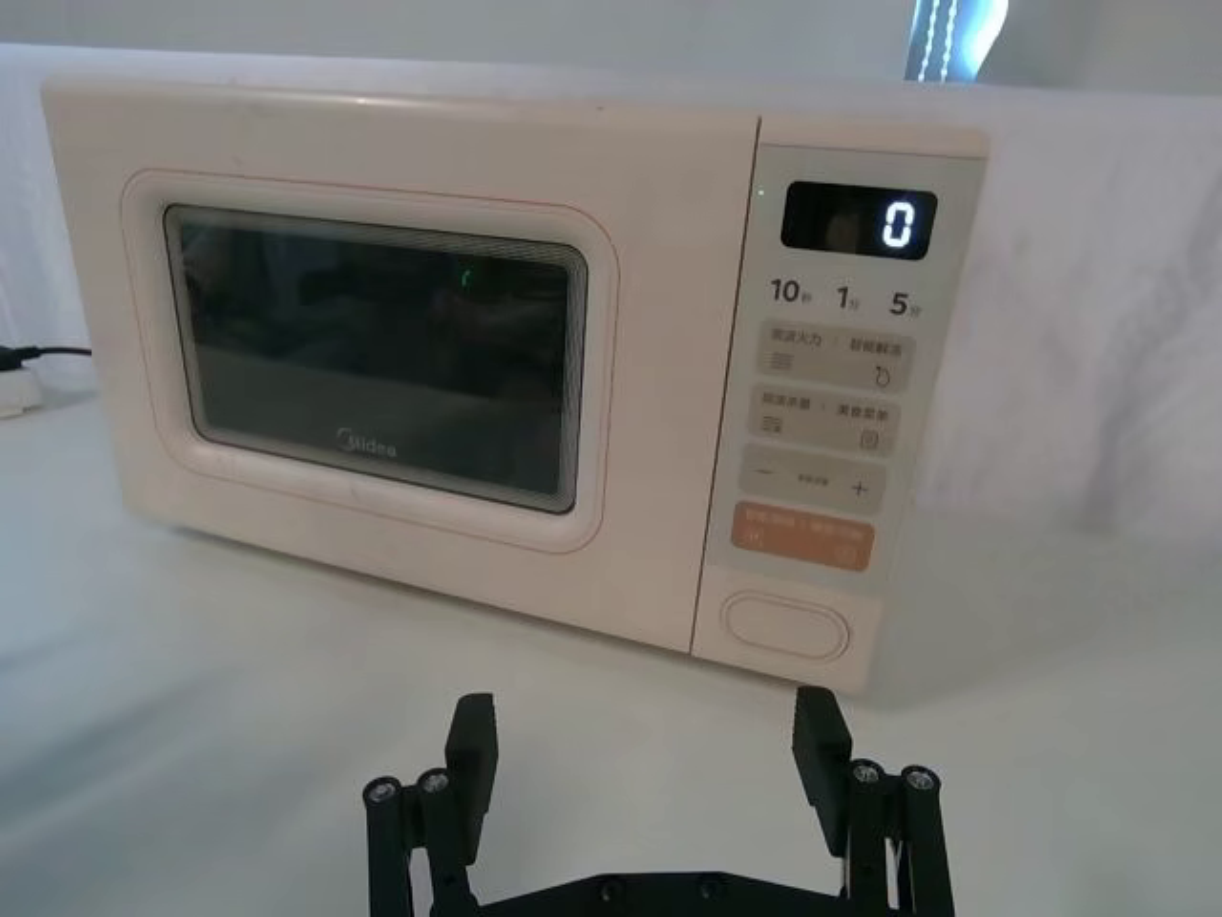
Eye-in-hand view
The longest measurement of the button is around 57 mm.
